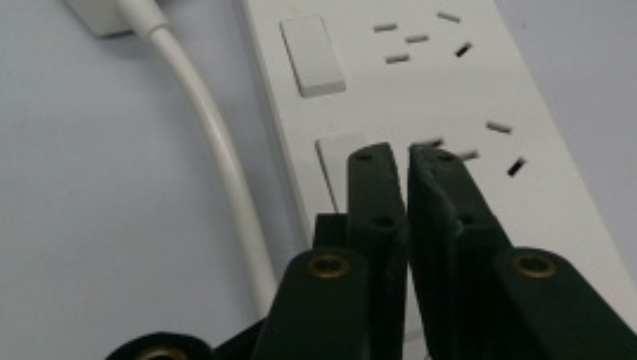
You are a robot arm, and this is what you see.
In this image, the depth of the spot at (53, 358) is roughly 14.5 centimetres.
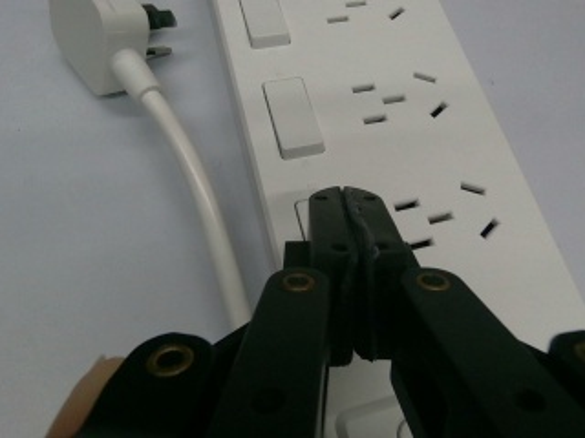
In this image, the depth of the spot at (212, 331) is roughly 12.8 centimetres.
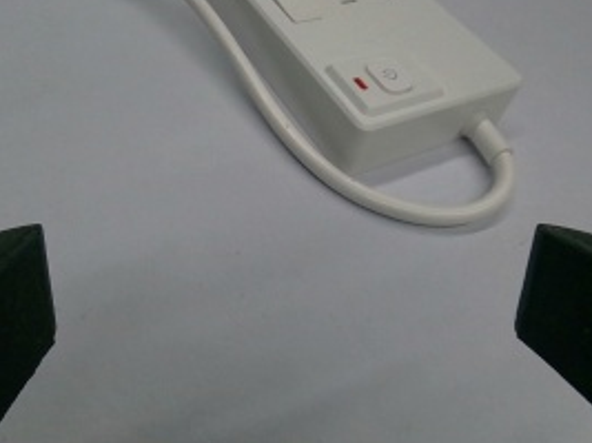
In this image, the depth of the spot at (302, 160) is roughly 18.3 centimetres.
